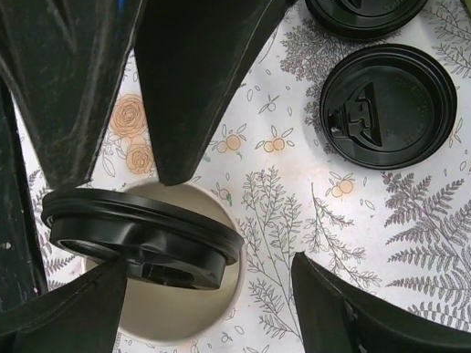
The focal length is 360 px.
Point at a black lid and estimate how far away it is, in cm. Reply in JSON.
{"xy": [173, 246], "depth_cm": 12.9}
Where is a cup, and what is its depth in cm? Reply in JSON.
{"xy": [162, 315], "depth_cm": 19.8}
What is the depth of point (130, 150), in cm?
31.4
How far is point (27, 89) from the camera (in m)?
0.093
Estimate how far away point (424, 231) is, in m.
0.255
